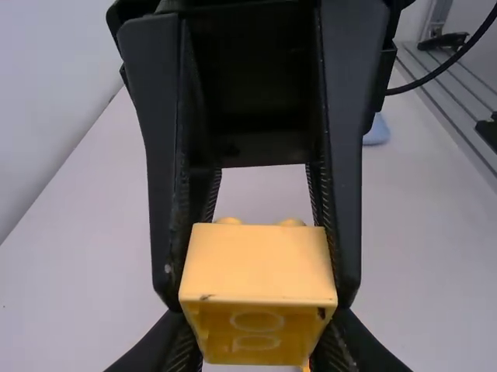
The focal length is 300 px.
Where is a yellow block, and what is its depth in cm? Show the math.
Position in the image: (258, 263)
Edge pixels: (179, 290), (336, 294)
Apparent size = sqrt((336 - 179)^2 + (294 - 290)^2) = 157 px
Real size ≈ 3.2 cm
Depth = focal length * real size / apparent size = 300 * 3.2 / 157 = 6.1 cm
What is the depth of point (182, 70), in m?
0.08
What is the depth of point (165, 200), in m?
0.07
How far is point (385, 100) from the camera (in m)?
0.63
